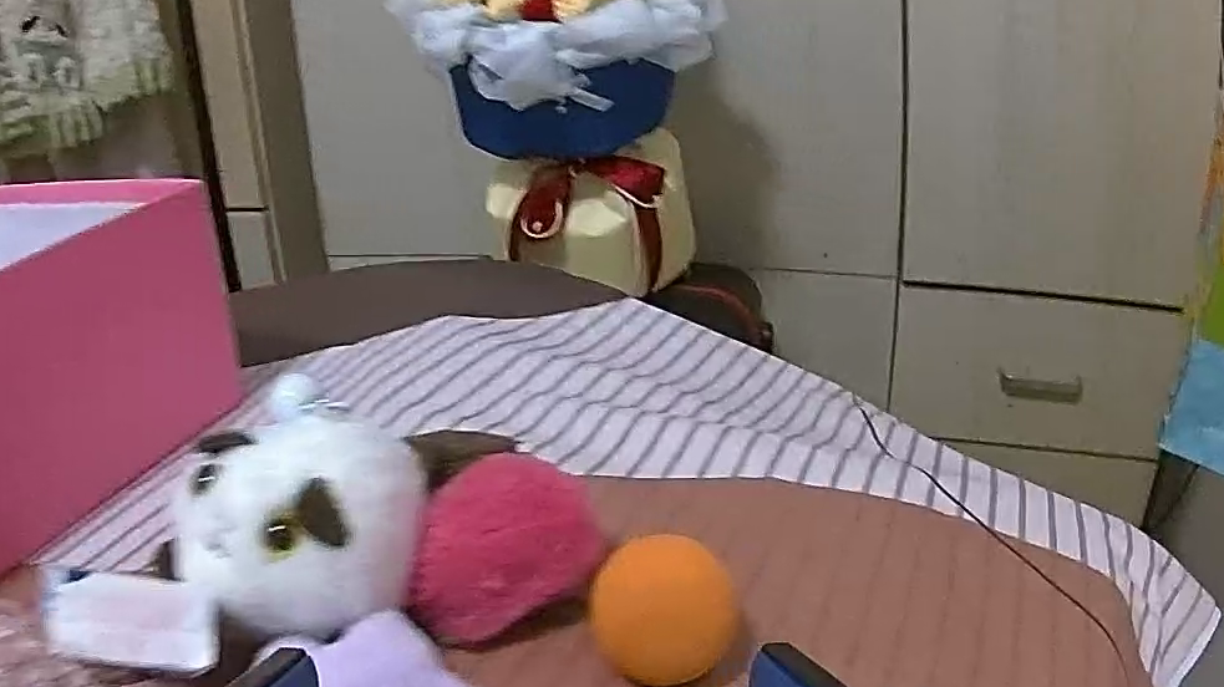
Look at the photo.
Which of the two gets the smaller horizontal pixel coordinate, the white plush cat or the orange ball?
the white plush cat
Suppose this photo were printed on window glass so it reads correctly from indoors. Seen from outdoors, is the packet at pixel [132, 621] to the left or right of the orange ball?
right
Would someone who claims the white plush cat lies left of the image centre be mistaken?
no
